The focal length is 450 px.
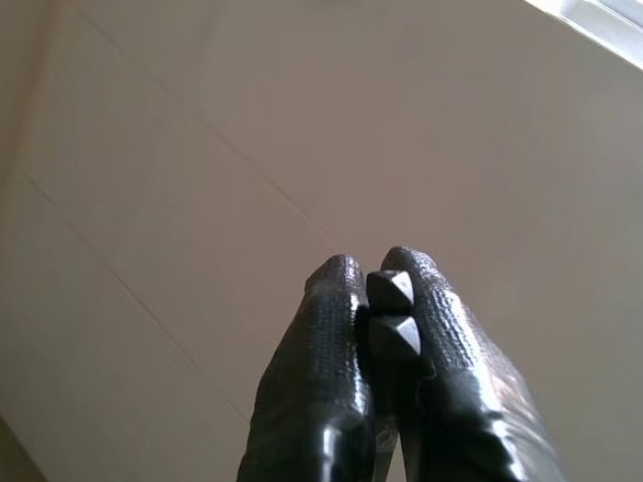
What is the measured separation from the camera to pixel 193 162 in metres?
0.457

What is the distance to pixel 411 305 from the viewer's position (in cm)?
6.7

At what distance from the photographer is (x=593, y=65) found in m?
0.286

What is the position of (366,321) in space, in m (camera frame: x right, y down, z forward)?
(0.007, 0.013, 0.069)

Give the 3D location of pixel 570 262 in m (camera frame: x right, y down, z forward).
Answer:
(0.184, 0.016, 0.319)

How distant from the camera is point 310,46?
37.2cm

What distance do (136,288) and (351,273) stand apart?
51.5 centimetres

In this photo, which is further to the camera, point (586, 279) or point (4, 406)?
point (4, 406)

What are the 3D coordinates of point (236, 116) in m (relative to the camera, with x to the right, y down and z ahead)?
(-0.083, -0.119, 0.423)

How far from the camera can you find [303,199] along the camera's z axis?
40.8 centimetres

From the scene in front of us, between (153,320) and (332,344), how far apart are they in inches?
20.63

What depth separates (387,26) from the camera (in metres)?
0.339

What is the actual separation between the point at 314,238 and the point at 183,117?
0.188 m

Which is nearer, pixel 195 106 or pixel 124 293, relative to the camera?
pixel 195 106

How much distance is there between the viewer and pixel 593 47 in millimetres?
284

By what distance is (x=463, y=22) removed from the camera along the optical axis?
0.313 m

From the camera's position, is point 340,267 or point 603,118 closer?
point 340,267

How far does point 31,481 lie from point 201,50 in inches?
34.17

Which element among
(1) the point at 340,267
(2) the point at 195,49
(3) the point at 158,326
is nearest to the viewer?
(1) the point at 340,267

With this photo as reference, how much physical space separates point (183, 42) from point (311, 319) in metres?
0.437

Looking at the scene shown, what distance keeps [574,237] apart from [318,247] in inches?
8.36

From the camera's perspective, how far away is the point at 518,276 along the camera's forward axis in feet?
1.107

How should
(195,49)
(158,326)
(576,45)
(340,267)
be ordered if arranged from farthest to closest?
(158,326), (195,49), (576,45), (340,267)
